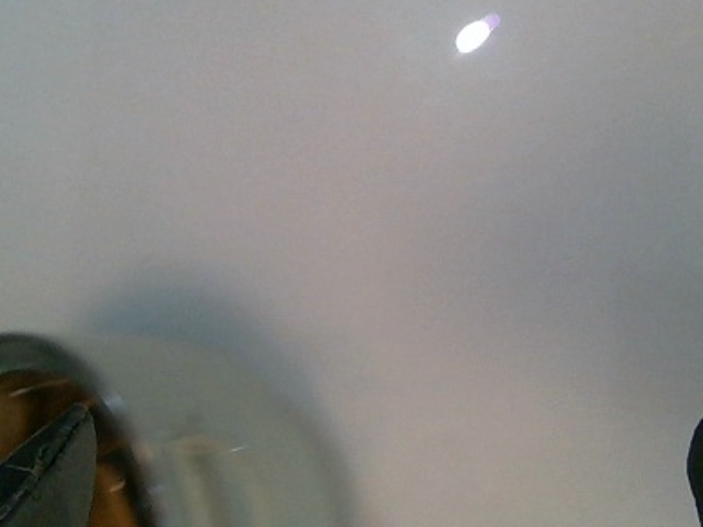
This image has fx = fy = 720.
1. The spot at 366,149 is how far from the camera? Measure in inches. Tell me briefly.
The distance between the lens and the spot at 366,149 is 17.5 in.
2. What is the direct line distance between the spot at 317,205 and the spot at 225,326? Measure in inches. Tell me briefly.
The real-world distance between the spot at 317,205 and the spot at 225,326 is approximately 3.7 in.
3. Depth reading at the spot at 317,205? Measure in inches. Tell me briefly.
From the lens, the spot at 317,205 is about 17.6 in away.
